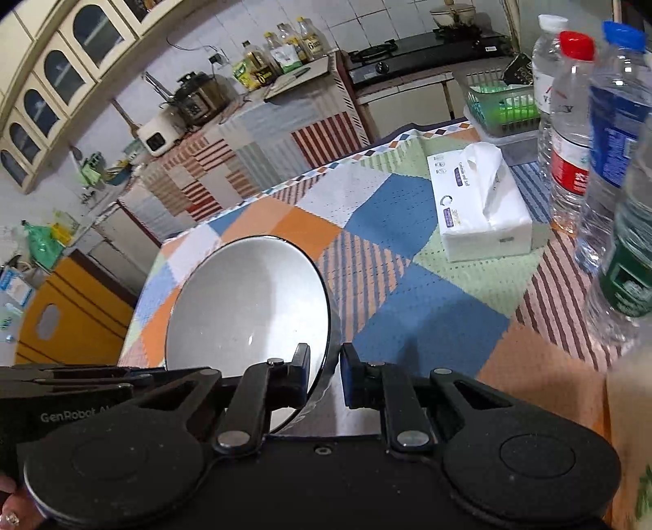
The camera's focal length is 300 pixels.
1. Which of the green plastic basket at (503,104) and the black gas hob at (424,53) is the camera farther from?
the black gas hob
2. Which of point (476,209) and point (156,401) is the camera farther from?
point (476,209)
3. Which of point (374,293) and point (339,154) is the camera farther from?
point (339,154)
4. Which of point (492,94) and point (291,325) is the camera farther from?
point (492,94)
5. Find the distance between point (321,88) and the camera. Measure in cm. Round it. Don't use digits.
ninety-nine centimetres
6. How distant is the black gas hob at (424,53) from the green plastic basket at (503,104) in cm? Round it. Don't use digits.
ninety-five centimetres
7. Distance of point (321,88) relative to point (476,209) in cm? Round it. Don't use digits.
one hundred centimetres
